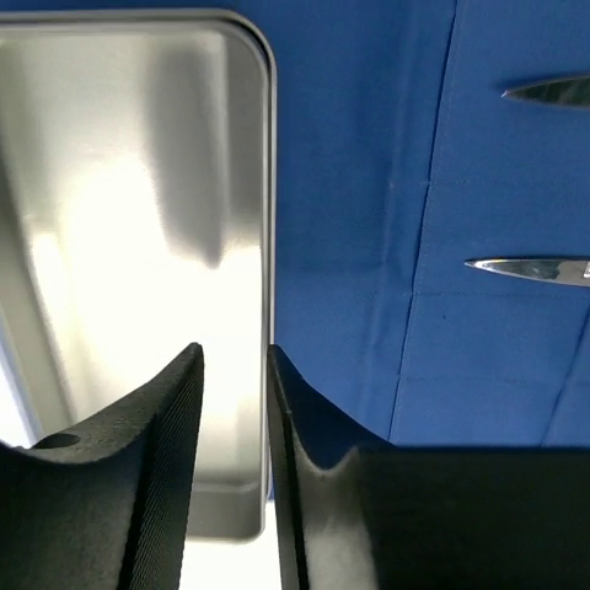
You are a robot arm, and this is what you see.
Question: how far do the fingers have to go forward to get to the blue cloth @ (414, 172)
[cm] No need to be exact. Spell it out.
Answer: Five centimetres.

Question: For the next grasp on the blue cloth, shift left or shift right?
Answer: Right.

